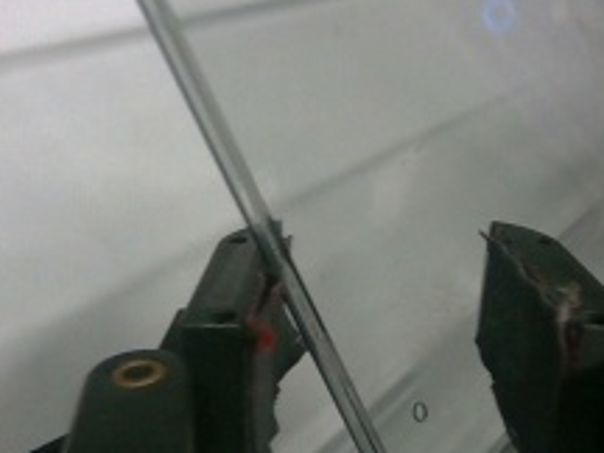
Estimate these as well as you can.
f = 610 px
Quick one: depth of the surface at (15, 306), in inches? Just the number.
5.2
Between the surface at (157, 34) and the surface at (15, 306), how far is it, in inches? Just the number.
4.0
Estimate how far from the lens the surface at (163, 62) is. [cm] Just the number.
19.3
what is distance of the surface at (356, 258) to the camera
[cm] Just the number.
17.2
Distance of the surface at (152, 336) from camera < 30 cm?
yes
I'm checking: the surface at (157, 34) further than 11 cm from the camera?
yes
